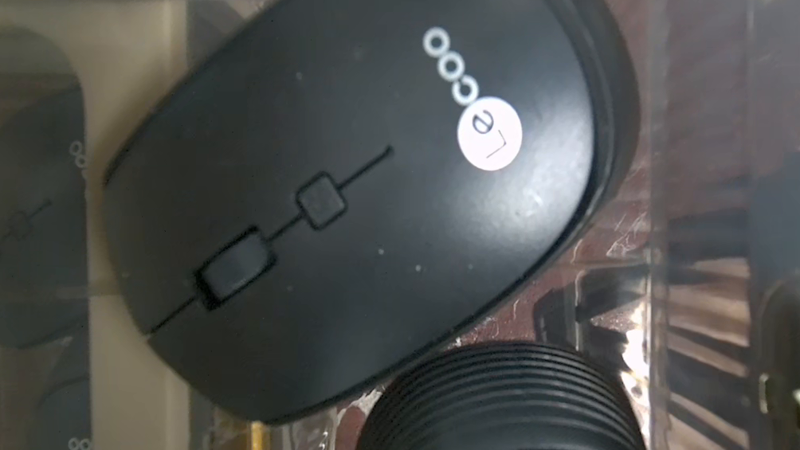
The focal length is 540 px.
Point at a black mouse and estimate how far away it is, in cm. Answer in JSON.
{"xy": [384, 154], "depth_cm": 8.1}
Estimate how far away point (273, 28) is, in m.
0.083
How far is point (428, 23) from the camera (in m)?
0.079
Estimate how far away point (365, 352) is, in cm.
8.7
